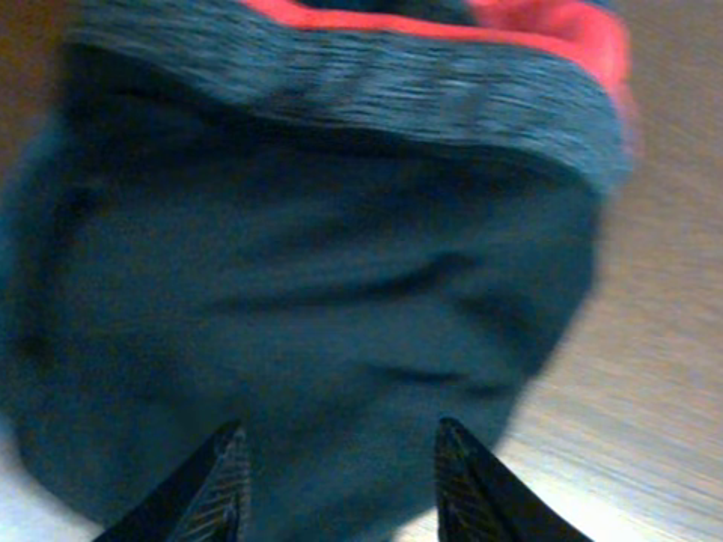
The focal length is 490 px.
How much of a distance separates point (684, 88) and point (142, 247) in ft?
0.957

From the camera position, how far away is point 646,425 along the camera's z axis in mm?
280

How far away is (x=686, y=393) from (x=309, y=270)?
0.792ft

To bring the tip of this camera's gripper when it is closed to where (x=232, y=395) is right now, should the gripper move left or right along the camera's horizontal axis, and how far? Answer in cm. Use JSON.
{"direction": "left", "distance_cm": 4.2}

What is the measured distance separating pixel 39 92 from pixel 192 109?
14.4cm

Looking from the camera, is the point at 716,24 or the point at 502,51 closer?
the point at 502,51

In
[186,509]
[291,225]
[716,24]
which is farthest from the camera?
[716,24]

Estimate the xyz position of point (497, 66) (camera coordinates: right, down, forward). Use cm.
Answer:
(4.8, -7.2, 17.3)

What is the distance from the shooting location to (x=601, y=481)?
0.916 feet

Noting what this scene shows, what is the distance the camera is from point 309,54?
17.6cm

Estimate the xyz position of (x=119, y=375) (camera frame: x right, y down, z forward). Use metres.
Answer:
(-0.087, 0.037, 0.171)

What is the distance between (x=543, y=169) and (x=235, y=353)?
12.7 centimetres

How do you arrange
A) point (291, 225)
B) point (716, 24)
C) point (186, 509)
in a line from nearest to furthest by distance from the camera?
1. point (186, 509)
2. point (291, 225)
3. point (716, 24)

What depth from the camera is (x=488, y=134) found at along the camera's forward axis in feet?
0.574

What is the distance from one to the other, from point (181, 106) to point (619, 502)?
304 mm

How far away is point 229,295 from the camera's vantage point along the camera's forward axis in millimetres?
167

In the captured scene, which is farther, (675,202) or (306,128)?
(675,202)

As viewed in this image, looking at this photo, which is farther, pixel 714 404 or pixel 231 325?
pixel 714 404

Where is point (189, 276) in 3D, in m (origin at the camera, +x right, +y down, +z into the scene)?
(-0.059, 0.002, 0.166)

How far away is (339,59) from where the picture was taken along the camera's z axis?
175mm

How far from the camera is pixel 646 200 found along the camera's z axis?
0.276 meters

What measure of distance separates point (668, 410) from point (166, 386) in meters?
0.268

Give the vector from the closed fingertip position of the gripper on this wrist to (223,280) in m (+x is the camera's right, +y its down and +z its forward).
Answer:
(-0.043, -0.031, 0.071)

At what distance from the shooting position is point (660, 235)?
27.7 cm

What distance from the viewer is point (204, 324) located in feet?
0.553

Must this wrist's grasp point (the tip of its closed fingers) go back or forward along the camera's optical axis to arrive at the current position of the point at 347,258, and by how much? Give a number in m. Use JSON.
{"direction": "forward", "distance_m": 0.072}

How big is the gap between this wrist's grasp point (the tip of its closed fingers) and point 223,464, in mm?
26
